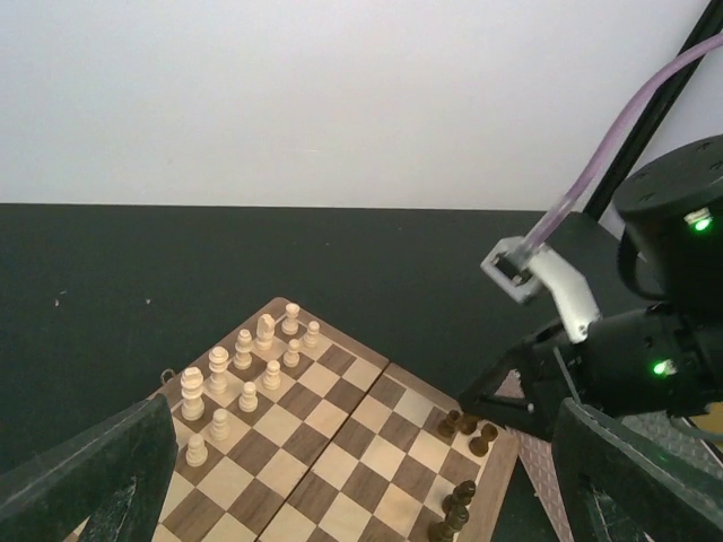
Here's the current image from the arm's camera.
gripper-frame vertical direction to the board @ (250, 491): down
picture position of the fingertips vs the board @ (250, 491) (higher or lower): higher
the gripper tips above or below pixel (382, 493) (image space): above
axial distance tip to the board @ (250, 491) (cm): 15
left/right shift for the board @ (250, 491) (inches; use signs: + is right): -3
